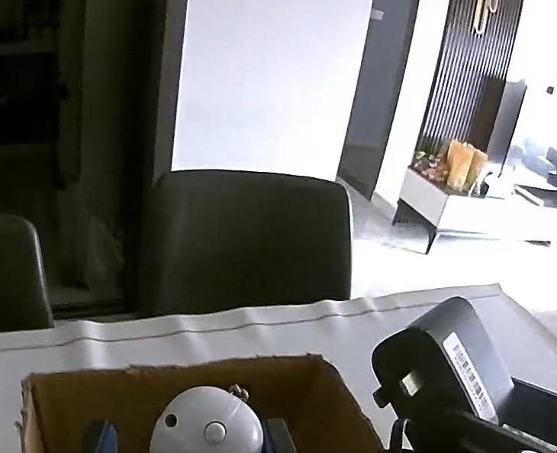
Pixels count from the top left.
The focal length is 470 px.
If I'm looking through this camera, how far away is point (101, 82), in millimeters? About 1402mm from the camera.
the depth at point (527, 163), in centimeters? Maybe 329.6cm.
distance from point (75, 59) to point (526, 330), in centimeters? About 144.1cm.
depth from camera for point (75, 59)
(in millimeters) I'd estimate 1355mm.
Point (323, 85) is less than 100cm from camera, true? no
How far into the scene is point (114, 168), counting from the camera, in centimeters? 155.4cm or so.
